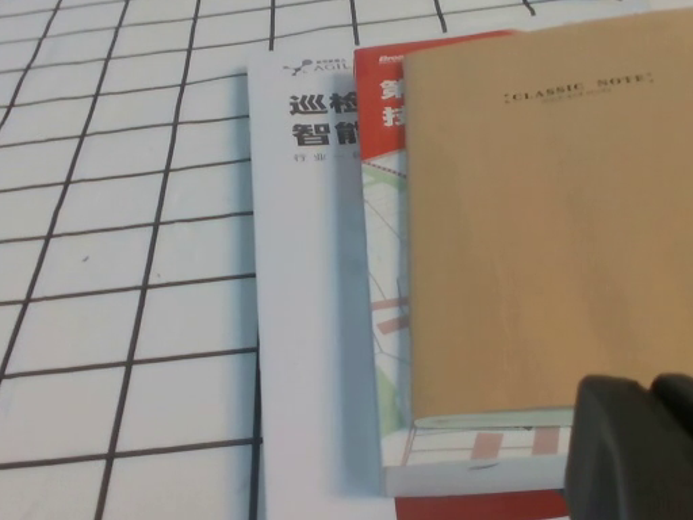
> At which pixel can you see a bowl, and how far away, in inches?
I'd need a view that shows the bowl, and this one doesn't.
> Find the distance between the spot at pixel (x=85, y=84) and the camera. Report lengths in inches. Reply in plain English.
Judging by eye, the spot at pixel (x=85, y=84) is 19.2 in from the camera.
